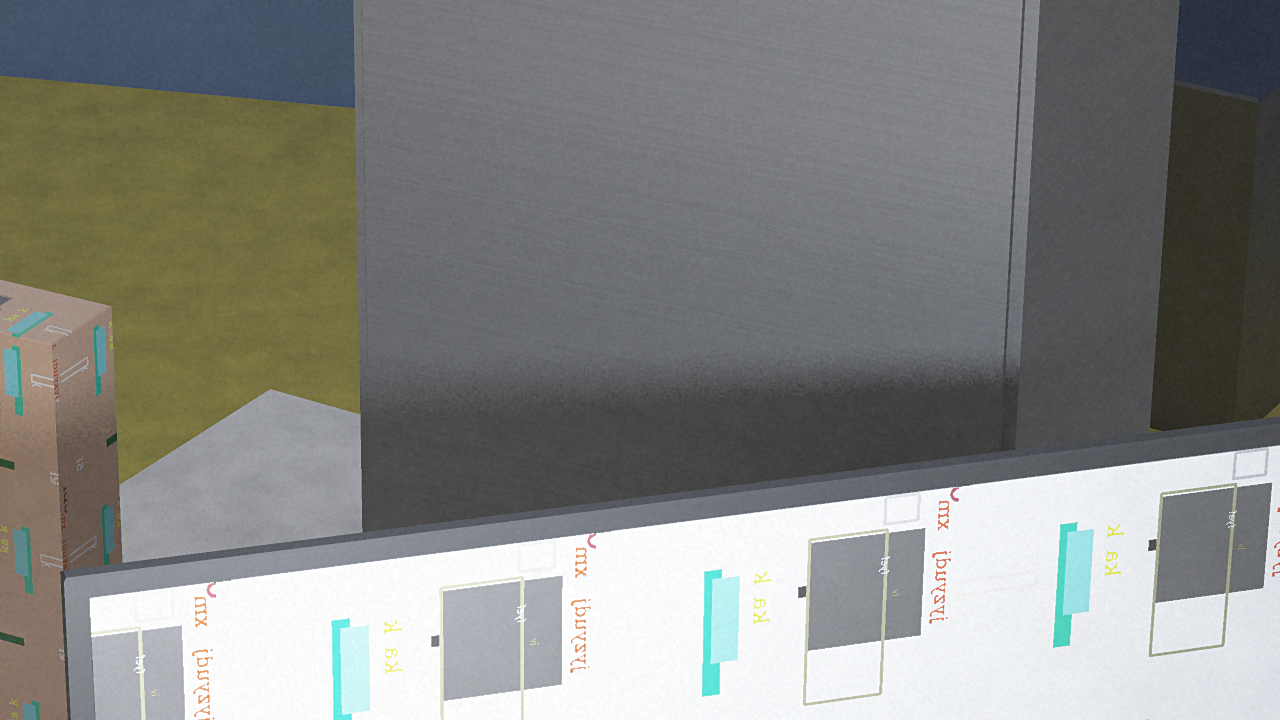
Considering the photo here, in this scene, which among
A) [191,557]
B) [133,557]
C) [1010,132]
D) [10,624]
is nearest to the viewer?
[191,557]

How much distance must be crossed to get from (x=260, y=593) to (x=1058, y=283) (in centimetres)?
53.8

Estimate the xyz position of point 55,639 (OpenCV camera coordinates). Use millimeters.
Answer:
(-294, 140, 2179)

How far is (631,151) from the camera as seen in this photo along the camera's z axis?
201.2cm

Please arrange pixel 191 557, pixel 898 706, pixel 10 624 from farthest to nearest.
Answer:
1. pixel 10 624
2. pixel 898 706
3. pixel 191 557

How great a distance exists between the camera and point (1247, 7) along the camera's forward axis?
15.789ft

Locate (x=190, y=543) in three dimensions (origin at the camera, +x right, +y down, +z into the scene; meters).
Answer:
(-0.268, 0.109, 2.583)

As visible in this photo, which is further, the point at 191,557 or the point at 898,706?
the point at 898,706

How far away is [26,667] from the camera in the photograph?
219.6 centimetres

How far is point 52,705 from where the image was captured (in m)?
2.198

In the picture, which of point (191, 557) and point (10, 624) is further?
point (10, 624)

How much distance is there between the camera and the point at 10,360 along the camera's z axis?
2122 millimetres

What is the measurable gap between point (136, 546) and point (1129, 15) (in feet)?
2.682

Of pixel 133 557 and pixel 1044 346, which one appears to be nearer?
pixel 1044 346

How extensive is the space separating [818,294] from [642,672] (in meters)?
0.383

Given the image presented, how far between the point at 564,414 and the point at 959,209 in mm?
246

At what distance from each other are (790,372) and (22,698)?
458 millimetres

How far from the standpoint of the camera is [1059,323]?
6.595 ft

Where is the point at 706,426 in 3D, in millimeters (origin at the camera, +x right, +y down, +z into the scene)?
(31, 31, 2053)

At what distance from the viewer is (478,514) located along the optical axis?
2.132 meters

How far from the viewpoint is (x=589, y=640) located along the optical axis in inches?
64.60

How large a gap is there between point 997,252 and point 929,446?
107 mm

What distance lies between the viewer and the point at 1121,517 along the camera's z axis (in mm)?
1688
